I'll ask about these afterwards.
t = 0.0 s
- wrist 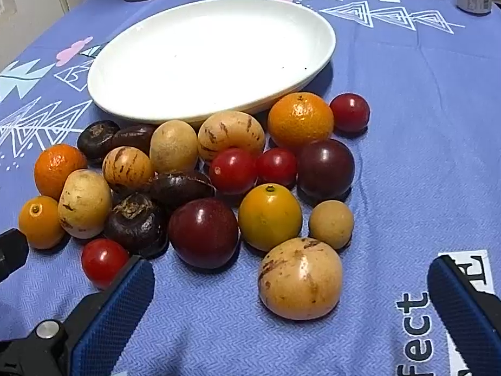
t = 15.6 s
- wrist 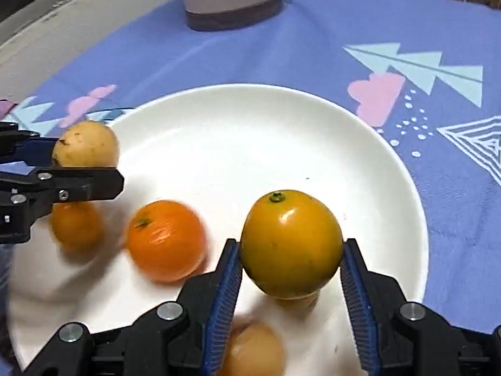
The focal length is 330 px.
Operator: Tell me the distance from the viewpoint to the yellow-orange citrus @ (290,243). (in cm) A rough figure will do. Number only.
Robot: 11
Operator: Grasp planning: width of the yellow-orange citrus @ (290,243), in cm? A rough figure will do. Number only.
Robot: 4
